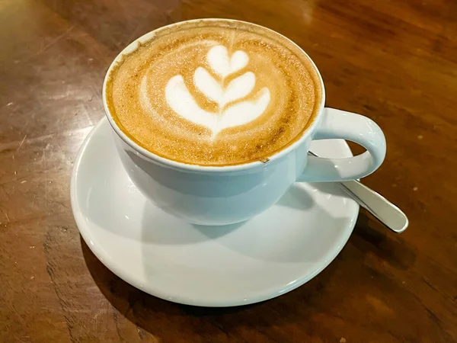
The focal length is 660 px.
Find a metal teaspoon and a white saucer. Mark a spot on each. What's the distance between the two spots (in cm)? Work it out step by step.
Metal teaspoon: pixel (375, 204), depth ≈ 35.3 cm
White saucer: pixel (206, 248), depth ≈ 33.8 cm
Offset in the image plane ≈ 9.2 cm
Depth offset = 35.3 - 33.8 = 1.5 cm
Total distance = √(offset in the image plane² + depth offset²) = √(9.2² + 1.5²) = 9.3 cm
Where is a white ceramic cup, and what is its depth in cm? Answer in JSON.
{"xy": [251, 177], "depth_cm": 30.4}
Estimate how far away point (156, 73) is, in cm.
34.3
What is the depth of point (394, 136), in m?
0.41
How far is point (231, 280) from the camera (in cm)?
32.0
